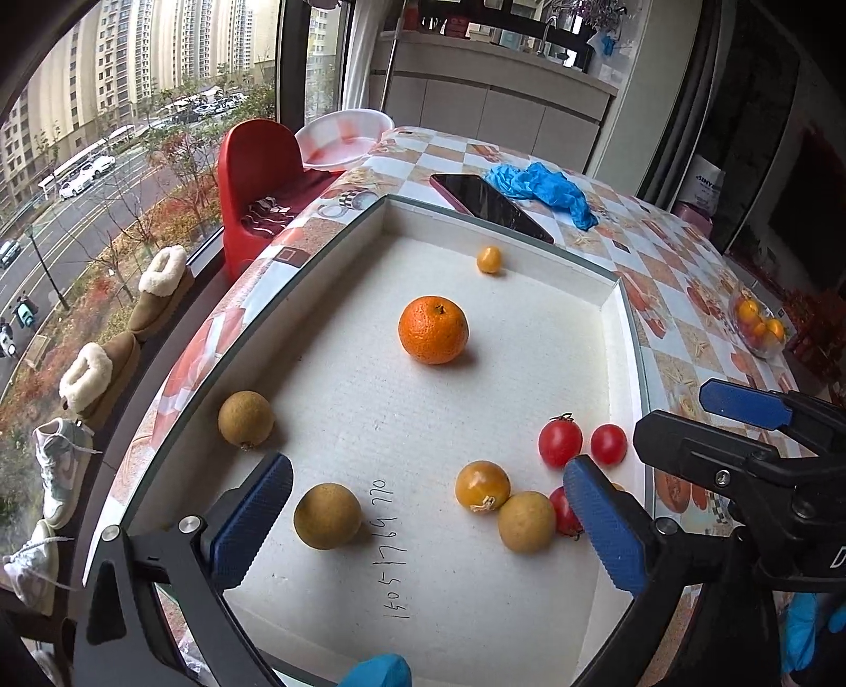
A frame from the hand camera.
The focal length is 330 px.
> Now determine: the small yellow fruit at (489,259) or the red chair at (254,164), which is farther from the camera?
The red chair.
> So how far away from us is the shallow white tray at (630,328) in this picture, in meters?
Around 0.194 meters.
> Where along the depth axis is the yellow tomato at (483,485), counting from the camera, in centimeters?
Around 12.5 centimeters.
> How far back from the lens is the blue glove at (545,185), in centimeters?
Around 36.8 centimeters.
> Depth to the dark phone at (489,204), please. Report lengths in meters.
Around 0.326 meters.
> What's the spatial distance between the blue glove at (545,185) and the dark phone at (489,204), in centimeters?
Around 11.5 centimeters.
